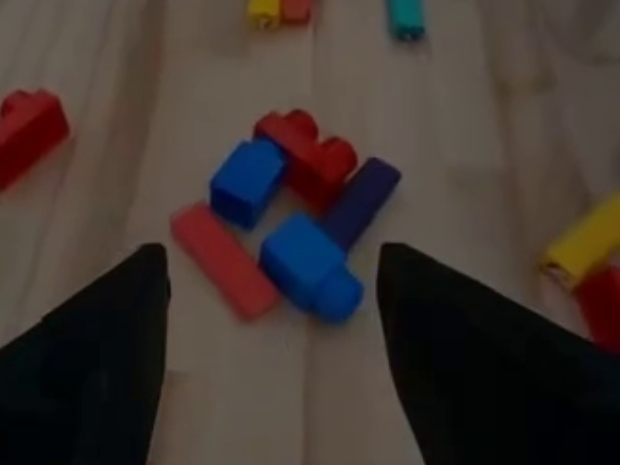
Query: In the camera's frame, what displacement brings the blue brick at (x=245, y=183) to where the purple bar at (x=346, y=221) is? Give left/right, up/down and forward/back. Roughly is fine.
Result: 61mm right, then 23mm down, then 5mm forward
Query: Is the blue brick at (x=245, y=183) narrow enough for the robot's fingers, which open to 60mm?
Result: yes
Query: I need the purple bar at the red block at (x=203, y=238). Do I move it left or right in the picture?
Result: left
